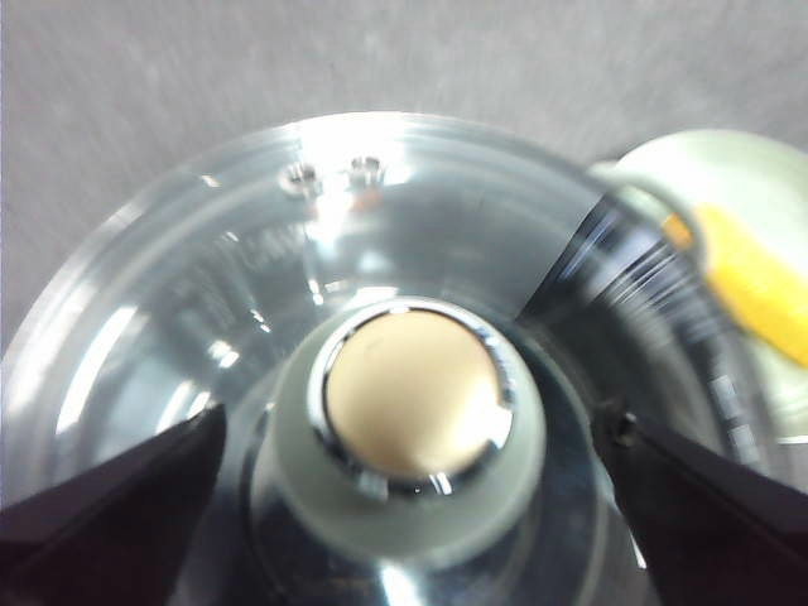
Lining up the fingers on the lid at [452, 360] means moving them 0.9 cm to the right and 1.5 cm up.
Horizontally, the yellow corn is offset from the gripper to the right.
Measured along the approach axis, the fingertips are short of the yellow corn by 19.3 cm.
